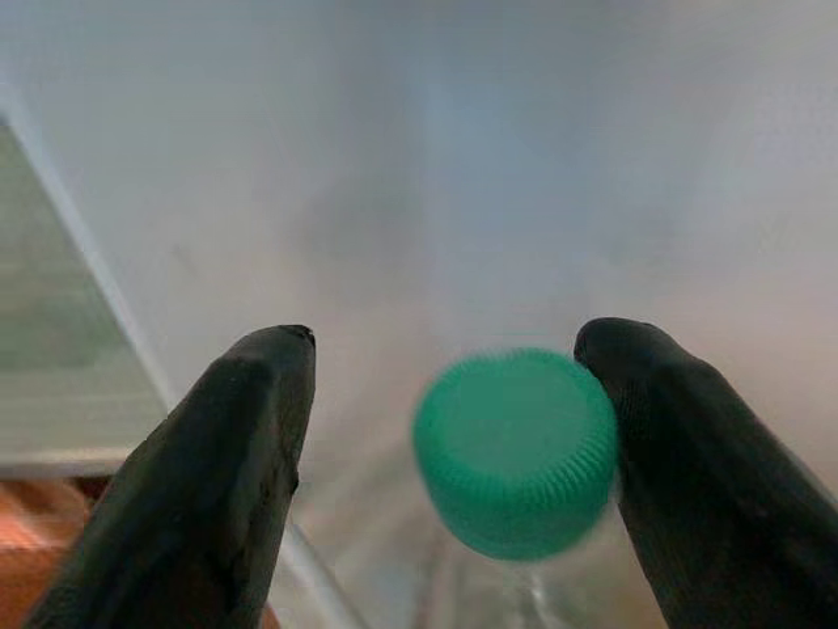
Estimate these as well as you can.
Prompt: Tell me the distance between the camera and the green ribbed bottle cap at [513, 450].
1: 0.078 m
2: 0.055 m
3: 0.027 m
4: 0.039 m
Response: 1

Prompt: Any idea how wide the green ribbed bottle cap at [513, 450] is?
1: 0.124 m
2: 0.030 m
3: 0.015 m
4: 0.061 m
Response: 2

